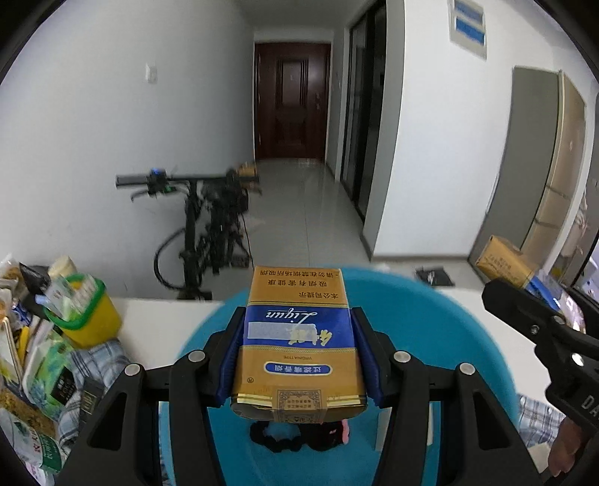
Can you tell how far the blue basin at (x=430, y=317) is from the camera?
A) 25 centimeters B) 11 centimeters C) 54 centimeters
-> A) 25 centimeters
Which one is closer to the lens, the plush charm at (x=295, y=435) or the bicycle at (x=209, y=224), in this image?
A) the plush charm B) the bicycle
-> A) the plush charm
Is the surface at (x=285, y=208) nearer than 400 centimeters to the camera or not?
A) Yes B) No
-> A) Yes
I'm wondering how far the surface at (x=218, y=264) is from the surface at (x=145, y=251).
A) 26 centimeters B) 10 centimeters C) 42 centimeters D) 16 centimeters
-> C) 42 centimeters
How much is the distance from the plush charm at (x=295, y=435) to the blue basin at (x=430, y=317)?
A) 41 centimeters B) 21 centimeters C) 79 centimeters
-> B) 21 centimeters
